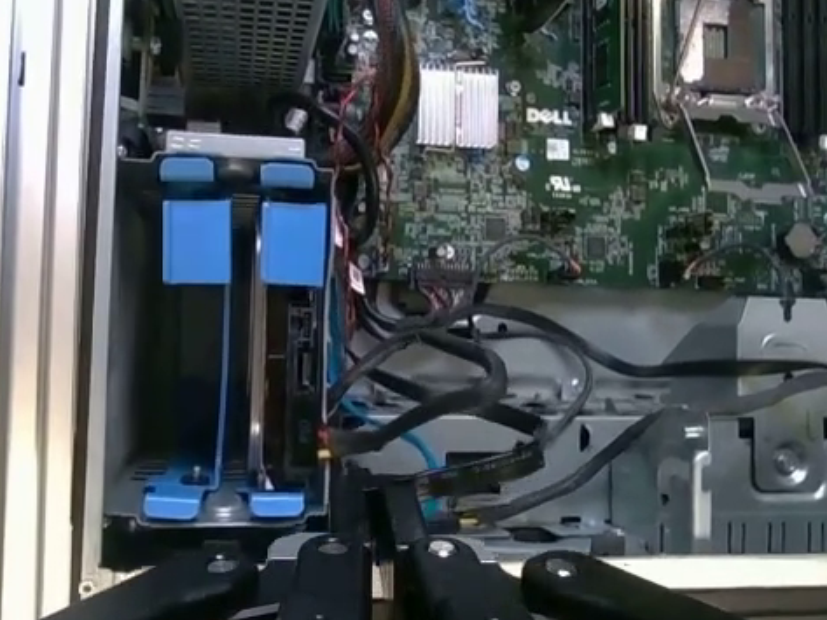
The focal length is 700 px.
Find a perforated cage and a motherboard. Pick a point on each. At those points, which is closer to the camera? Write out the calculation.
Perforated cage: pixel (252, 25), depth ≈ 25.5 cm
Motherboard: pixel (644, 151), depth ≈ 39.0 cm
Comparison: 25.5 < 39.0
Closer: perforated cage
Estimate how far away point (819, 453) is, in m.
0.306
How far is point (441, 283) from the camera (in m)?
0.365
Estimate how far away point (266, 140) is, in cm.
22.2
